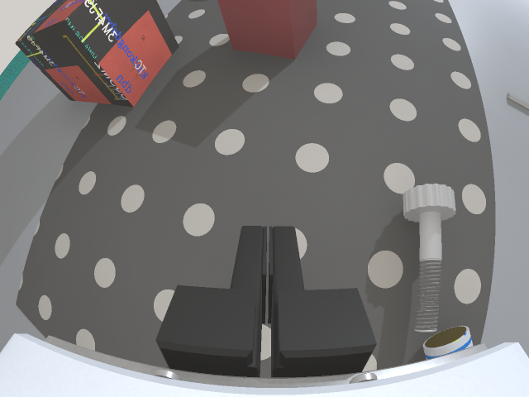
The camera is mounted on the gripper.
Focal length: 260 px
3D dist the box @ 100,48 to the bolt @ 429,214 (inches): 7.6
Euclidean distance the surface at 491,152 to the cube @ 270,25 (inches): 6.0
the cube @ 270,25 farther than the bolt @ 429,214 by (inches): 1.7
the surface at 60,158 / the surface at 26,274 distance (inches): 3.7
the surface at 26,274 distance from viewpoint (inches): 5.2
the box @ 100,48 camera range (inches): 4.7
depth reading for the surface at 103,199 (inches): 5.5
